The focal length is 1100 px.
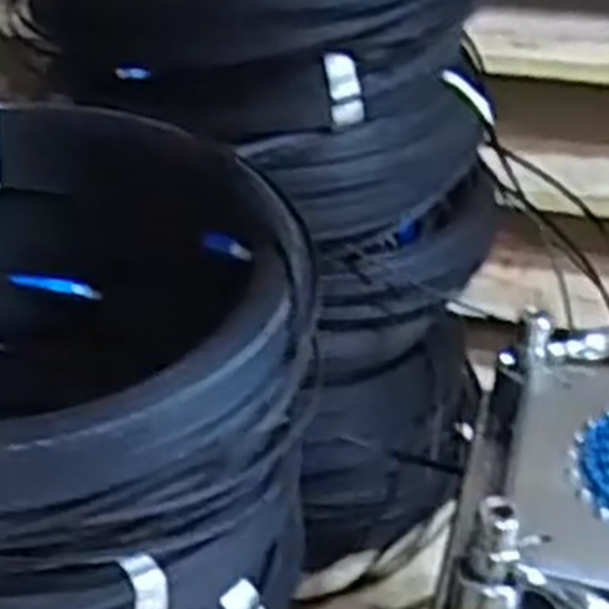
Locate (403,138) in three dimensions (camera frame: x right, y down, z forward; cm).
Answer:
(6.6, -11.1, 76.5)

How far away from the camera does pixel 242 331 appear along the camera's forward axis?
1.569ft

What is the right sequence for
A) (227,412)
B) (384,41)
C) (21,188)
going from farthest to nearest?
1. (384,41)
2. (21,188)
3. (227,412)

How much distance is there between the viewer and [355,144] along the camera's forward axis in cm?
74.4

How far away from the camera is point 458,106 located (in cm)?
80.2

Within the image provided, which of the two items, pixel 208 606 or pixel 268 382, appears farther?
pixel 208 606

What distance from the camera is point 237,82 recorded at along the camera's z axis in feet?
2.37

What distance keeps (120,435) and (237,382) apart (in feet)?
0.19

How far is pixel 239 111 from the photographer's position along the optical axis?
721mm

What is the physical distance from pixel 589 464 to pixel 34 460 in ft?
0.93

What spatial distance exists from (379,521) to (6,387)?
1.006ft

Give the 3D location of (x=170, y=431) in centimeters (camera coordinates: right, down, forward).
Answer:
(-5.3, 5.0, 43.1)

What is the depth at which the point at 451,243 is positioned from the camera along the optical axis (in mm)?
839

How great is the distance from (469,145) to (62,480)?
19.14 inches

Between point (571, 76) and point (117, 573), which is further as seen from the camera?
point (571, 76)

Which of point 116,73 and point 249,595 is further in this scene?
point 116,73

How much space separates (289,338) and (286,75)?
295 mm

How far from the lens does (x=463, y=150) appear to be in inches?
31.94

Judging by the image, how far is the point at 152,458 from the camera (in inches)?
17.01

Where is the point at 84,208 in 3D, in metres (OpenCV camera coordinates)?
(-0.140, -0.060, 0.696)

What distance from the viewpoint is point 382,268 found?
2.556ft

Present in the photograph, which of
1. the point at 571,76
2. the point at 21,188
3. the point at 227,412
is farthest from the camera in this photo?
the point at 571,76

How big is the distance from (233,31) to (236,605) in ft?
1.23
